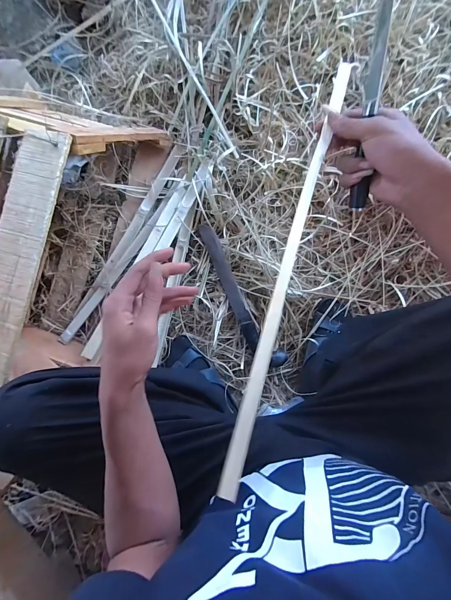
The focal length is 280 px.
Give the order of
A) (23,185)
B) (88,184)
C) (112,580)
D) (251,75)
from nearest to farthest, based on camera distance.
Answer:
1. (112,580)
2. (23,185)
3. (251,75)
4. (88,184)

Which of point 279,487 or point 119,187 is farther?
point 119,187

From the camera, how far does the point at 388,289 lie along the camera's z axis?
64.1 cm

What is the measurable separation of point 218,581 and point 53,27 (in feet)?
4.028

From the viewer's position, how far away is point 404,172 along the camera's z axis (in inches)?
10.58

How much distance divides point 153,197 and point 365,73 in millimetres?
534

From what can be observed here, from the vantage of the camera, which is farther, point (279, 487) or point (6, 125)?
point (6, 125)

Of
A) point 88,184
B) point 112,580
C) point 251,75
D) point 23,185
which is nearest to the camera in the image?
point 112,580

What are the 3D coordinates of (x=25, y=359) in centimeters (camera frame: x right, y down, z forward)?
(-42.9, 12.9, 59.4)

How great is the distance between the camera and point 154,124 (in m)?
0.721

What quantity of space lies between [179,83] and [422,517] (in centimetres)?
88.6

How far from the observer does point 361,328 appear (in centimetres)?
55.1

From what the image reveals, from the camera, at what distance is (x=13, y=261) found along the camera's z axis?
40.1cm

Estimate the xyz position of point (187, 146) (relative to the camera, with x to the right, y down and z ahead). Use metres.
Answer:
(-0.093, -0.382, 0.687)

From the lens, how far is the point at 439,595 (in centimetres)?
15.5

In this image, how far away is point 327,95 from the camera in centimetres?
61.1

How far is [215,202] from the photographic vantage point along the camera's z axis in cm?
65.8

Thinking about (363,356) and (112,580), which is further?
(363,356)

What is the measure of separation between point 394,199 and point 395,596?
1.038 feet

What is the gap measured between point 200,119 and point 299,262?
433 millimetres

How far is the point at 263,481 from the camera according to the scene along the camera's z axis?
0.319 m

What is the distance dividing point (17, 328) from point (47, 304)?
1.048ft

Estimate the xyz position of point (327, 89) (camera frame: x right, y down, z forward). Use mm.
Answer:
(222, -461, 604)
